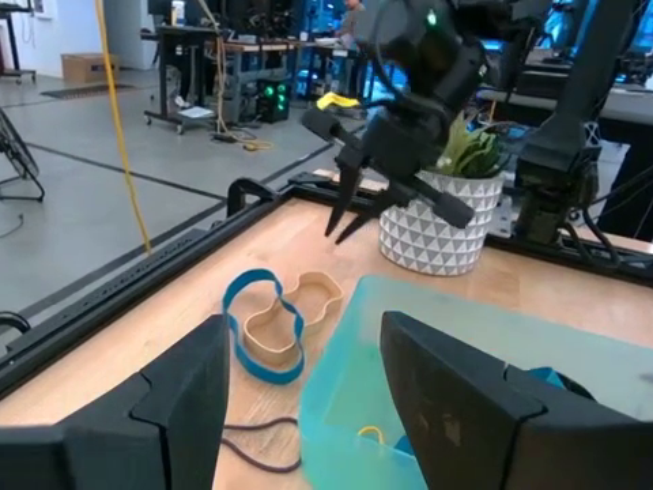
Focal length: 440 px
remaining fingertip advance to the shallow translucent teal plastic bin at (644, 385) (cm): 18
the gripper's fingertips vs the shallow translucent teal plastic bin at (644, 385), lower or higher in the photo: higher
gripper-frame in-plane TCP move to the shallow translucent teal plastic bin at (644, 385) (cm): right: 28 and down: 15
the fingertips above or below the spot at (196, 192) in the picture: below
